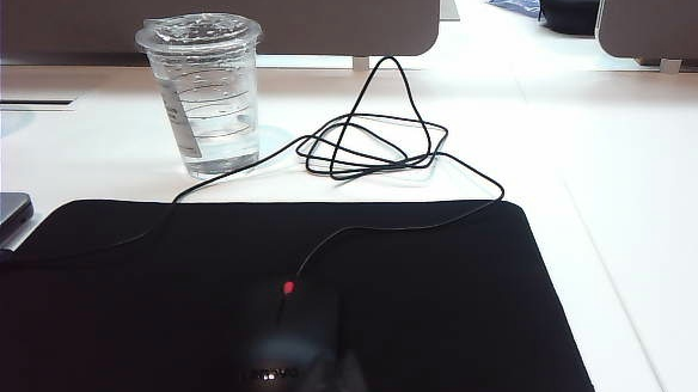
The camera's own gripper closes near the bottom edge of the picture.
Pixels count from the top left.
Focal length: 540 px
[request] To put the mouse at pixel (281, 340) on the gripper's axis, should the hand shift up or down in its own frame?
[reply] It's down in the gripper's frame.
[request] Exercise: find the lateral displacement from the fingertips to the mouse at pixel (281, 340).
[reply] That's 4.6 cm to the left.
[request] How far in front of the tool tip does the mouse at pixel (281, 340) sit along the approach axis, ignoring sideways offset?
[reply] About 11.9 cm along the axis.
